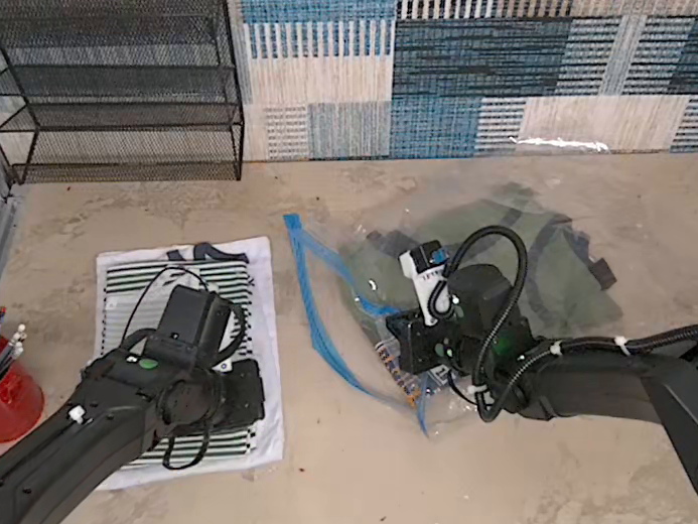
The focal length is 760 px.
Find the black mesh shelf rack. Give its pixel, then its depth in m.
(79, 67), 1.122 m
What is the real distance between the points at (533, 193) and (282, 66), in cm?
42.6
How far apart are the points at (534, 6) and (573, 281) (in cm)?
38.7
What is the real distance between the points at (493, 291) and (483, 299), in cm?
1.3
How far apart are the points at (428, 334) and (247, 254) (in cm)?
33.9
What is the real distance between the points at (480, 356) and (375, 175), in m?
0.515
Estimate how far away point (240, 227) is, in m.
1.164
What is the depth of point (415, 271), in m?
0.895
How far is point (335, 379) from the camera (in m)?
0.981
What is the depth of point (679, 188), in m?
1.203
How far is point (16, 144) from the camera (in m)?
1.208
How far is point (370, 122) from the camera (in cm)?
121.3
